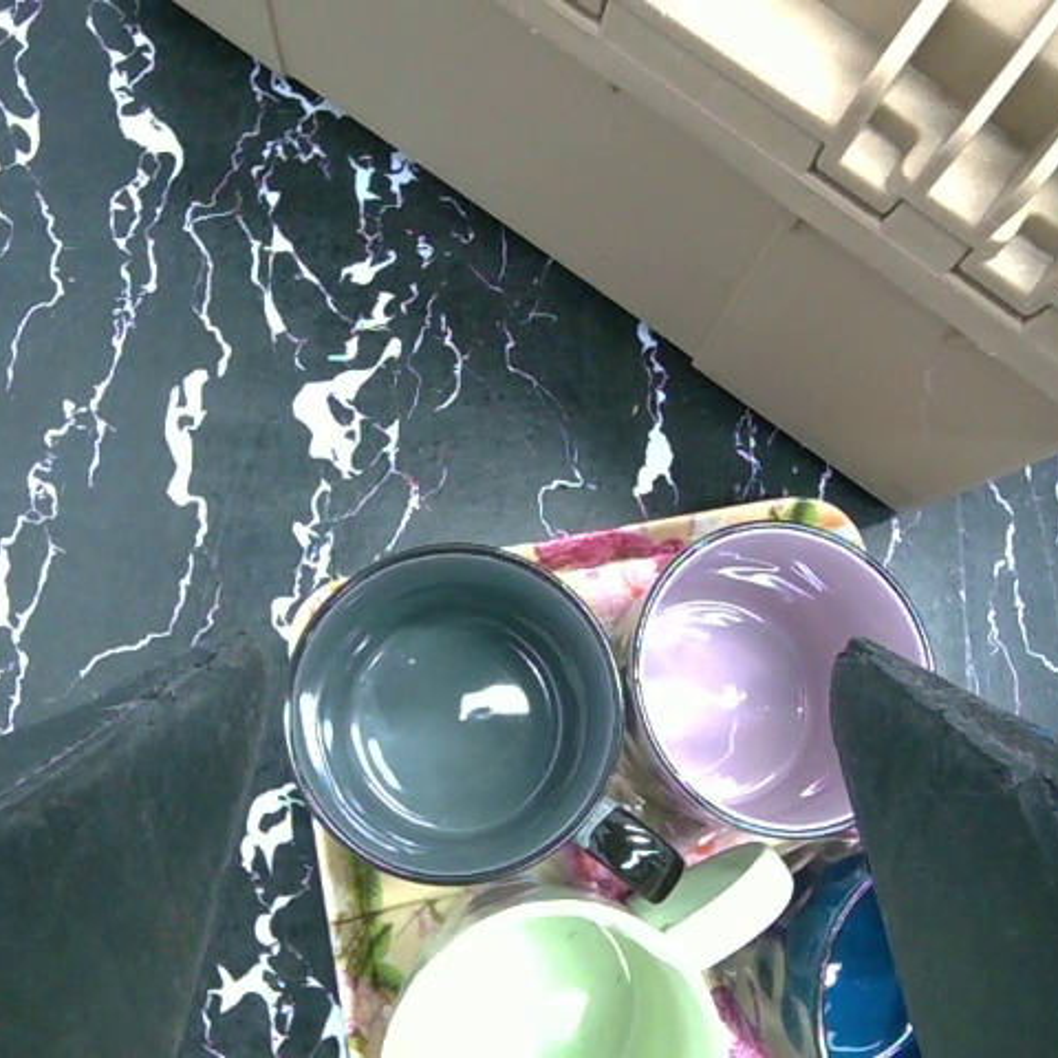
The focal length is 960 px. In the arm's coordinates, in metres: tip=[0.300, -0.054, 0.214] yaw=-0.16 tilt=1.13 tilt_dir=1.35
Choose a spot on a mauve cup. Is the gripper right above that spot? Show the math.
Mauve cup: pixel (768, 594)
Spot straight below the gripper: (479, 722)
Offset right in the image ≈ 0.089 m
Offset up in the image ≈ 0.039 m
Image right, in the arm's axes = (cos(yaw), sin(yaw)) = (cos(-0.16), sin(-0.16)) = (0.987, -0.159)
Image up, in the arm's axes = (-sin(yaw), cos(yaw)) = (0.159, 0.987)
Move = offset right × image right + offset up × image up = 0.089 × (0.987, -0.159) + 0.039 × (0.159, 0.987) = (0.094, 0.024) m
New position = tip + move = (0.300, -0.054) + (0.094, 0.024) = (0.394, -0.030) m
Length of the move = √(0.094² + 0.024²) = 0.097 m
Lined up (within 0.02 m)? 0.097 ≥ 0.02, so no
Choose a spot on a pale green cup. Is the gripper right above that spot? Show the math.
Pale green cup: pixel (554, 975)
Spot straight below the gripper: (479, 722)
Offset right in the image ≈ 0.021 m
Offset up in the image ≈ -0.073 m
Image right, in the arm's axes = (cos(yaw), sin(yaw)) = (cos(-0.16), sin(-0.16)) = (0.987, -0.159)
Image up, in the arm's axes = (-sin(yaw), cos(yaw)) = (0.159, 0.987)
Move = offset right × image right + offset up × image up = 0.021 × (0.987, -0.159) + (-0.073) × (0.159, 0.987) = (0.009, -0.075) m
New position = tip + move = (0.300, -0.054) + (0.009, -0.075) = (0.309, -0.129) m
Length of the move = √(0.009² + (-0.075)²) = 0.076 m
Lined up (within 0.02 m)? 0.076 ≥ 0.02, so no
